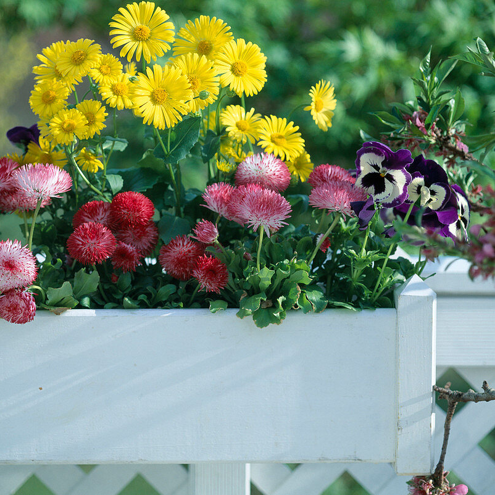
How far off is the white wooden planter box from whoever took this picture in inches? 34.0 inches.
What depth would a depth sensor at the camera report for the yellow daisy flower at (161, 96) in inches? 34.2 inches.
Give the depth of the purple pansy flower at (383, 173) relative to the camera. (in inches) 33.1 inches.
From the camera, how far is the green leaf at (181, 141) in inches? 35.9 inches.
